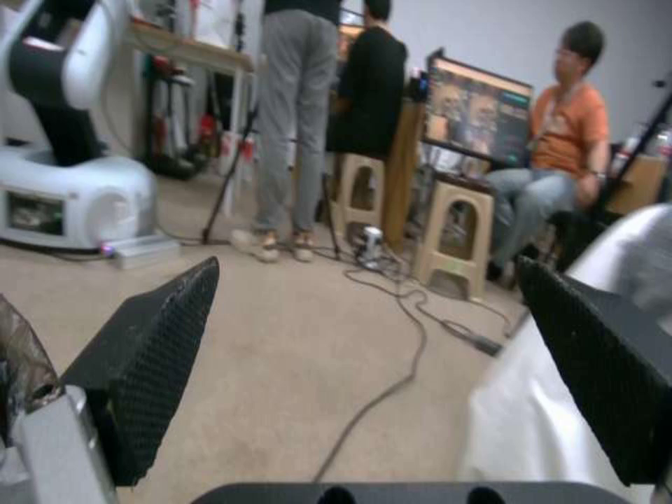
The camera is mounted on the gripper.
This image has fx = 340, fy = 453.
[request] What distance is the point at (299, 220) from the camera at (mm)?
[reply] 1598 mm
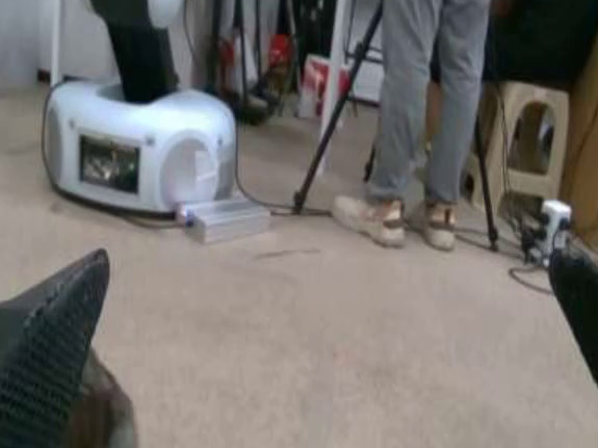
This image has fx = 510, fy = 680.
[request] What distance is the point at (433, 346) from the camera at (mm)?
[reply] 1033 mm
